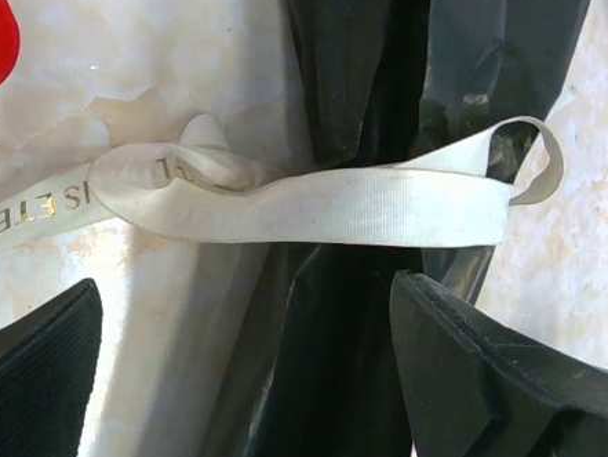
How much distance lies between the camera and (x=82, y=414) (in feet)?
0.415

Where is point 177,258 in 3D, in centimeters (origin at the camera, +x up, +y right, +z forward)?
(-1.3, -5.7, 26.1)

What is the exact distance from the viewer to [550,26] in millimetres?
295

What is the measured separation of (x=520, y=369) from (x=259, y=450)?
0.531 feet

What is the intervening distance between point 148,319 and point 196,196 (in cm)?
7.6

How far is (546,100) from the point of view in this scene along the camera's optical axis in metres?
0.296

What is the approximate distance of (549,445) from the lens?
7.7 centimetres

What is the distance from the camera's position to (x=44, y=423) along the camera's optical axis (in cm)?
10.2

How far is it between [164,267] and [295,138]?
9.5cm

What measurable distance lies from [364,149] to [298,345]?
0.079m

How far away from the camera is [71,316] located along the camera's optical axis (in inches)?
4.60

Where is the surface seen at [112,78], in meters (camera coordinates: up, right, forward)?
(0.060, -0.077, 0.231)

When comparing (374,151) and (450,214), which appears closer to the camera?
(450,214)

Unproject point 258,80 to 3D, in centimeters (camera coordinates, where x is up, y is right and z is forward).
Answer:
(7.0, -2.2, 28.2)

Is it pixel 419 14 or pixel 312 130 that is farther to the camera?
pixel 312 130

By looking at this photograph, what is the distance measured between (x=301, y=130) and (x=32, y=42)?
137 mm

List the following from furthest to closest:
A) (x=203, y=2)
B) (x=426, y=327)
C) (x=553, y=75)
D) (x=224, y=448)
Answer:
1. (x=553, y=75)
2. (x=203, y=2)
3. (x=224, y=448)
4. (x=426, y=327)

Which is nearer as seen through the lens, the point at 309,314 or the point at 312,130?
the point at 309,314

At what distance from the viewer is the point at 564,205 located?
20.10 inches

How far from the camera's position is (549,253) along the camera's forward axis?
501 millimetres

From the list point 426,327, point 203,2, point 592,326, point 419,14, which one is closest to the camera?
point 426,327

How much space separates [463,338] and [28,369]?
7.4cm

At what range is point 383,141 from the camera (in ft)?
0.745
